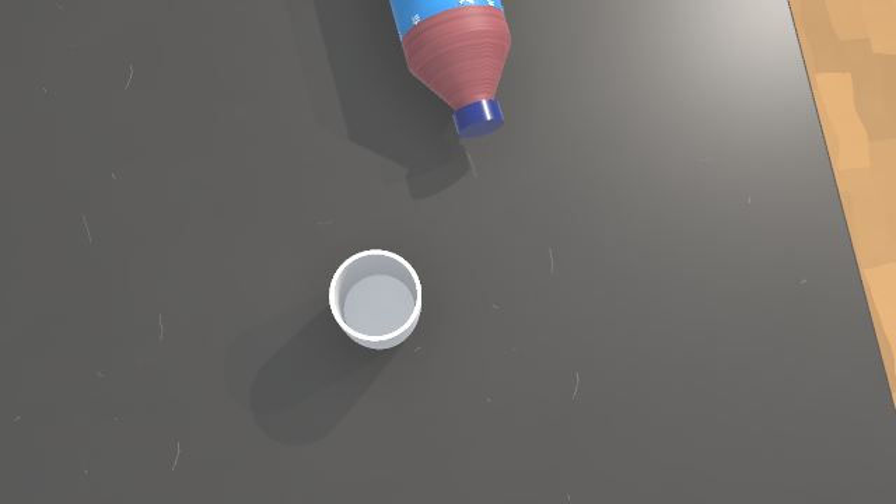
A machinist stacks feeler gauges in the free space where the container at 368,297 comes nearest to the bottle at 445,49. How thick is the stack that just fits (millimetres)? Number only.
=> 91
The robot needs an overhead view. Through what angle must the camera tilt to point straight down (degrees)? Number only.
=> 13
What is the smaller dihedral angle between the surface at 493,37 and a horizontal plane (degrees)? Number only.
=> 49
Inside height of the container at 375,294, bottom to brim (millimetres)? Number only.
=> 52
